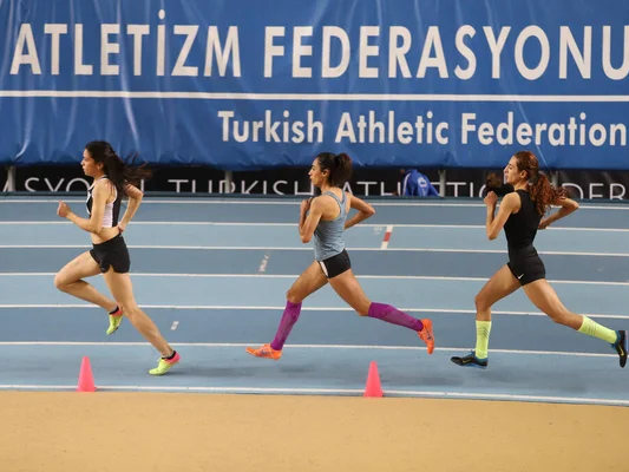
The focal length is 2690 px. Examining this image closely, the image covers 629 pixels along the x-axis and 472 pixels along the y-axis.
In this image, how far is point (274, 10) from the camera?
3419cm

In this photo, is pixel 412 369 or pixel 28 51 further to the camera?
pixel 28 51

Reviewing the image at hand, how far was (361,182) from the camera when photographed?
3585cm

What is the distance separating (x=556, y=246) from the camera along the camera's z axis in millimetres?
29930

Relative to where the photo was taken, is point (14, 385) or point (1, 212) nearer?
point (14, 385)

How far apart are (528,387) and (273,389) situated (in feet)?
6.03

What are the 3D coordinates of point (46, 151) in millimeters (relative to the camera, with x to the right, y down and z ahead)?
(-3423, -1078, 34365)

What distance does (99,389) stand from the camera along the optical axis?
18793mm

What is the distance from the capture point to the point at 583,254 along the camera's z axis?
1148 inches

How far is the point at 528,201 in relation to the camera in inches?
749

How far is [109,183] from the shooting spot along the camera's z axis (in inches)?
758

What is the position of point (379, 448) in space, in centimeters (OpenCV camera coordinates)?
(38, 125, 1574)

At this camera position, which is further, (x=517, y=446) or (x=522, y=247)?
(x=522, y=247)

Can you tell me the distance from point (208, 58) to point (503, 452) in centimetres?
1894

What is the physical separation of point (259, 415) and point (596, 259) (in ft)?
39.0

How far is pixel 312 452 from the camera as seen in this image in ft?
51.1

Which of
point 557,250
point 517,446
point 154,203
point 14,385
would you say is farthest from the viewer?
point 154,203

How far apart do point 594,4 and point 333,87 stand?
343 cm

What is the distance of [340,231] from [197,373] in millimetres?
1517

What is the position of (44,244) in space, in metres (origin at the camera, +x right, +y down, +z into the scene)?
(-3.00, 0.10, 29.82)

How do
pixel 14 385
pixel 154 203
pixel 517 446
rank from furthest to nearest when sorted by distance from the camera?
pixel 154 203 > pixel 14 385 > pixel 517 446

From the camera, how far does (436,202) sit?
115 ft

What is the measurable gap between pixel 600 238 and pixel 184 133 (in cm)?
621
